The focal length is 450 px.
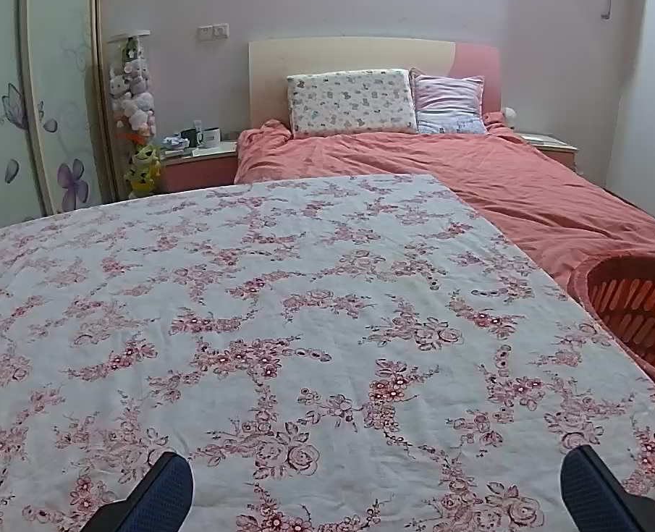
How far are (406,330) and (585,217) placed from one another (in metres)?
1.248

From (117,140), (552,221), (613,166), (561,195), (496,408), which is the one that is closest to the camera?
(496,408)

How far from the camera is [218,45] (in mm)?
2322

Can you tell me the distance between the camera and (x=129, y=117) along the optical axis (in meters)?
2.233

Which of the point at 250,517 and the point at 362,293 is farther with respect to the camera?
the point at 362,293

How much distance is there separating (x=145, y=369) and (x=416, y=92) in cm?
246.4

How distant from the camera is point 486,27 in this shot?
96.29 inches

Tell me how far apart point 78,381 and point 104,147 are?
250.5 cm

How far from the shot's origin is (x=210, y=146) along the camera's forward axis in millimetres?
2381

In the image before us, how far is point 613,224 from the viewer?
1.221 m

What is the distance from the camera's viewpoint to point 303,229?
49.3 cm

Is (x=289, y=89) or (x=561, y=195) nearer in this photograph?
(x=561, y=195)

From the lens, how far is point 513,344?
297 mm

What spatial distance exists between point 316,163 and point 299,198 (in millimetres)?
1262

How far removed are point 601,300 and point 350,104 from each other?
2.076m

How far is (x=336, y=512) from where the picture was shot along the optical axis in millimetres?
187

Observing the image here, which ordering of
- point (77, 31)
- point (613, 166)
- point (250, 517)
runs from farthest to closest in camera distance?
point (613, 166) → point (77, 31) → point (250, 517)

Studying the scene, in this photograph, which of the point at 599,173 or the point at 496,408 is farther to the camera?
the point at 599,173

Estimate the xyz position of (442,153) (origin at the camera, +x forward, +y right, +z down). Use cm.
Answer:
(199.0, 52.0, -53.1)

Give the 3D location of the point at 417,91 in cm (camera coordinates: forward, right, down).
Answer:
(241.4, 48.8, -102.0)

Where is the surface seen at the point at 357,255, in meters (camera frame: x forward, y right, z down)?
(0.433, 0.029, -0.011)

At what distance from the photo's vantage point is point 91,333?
329mm

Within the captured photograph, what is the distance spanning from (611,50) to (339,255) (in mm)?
3366
